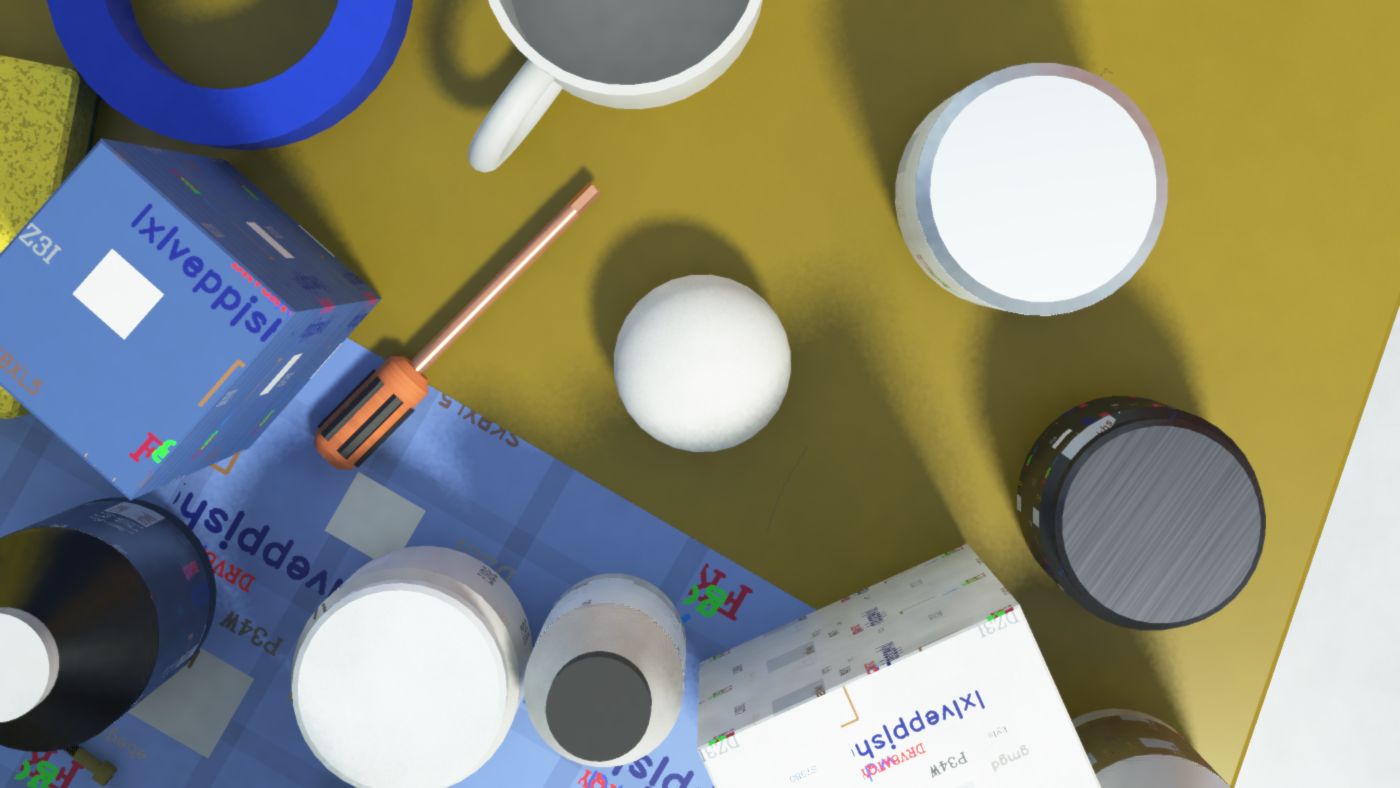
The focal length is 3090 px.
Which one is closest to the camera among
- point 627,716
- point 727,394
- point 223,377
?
point 223,377

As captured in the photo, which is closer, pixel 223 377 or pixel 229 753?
pixel 223 377

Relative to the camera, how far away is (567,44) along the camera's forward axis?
1.006 meters

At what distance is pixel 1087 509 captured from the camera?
0.921m

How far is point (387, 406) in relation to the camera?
99.7 cm

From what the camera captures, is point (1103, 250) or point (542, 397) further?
point (542, 397)

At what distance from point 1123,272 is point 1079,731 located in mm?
171

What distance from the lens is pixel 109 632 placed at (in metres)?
0.880

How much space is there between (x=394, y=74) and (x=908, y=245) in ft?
0.581

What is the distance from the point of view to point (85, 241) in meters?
0.804

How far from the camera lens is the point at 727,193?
1.012 meters

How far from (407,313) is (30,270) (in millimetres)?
225

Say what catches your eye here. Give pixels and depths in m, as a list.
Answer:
- jar (1141, 512): 0.921 m
- bolt (93, 764): 1.015 m

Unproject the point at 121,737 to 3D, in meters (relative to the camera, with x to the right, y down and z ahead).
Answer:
(-0.191, 0.114, 1.021)

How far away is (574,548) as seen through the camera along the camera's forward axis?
3.338 ft

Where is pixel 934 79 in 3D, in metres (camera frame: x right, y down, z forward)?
(0.077, -0.103, 1.010)

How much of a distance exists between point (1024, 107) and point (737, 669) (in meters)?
0.199

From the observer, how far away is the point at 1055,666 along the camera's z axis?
1.019 meters
